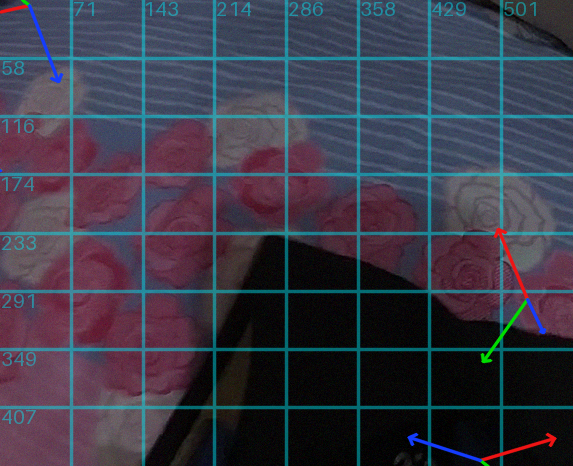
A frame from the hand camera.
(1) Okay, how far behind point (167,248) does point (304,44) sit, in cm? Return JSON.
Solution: {"answer_cm": 4.2}
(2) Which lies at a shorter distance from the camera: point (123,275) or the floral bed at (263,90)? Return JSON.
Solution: {"answer": "point (123,275)"}
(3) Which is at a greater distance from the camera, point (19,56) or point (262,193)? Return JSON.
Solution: {"answer": "point (19,56)"}
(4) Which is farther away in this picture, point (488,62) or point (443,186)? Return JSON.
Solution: {"answer": "point (488,62)"}
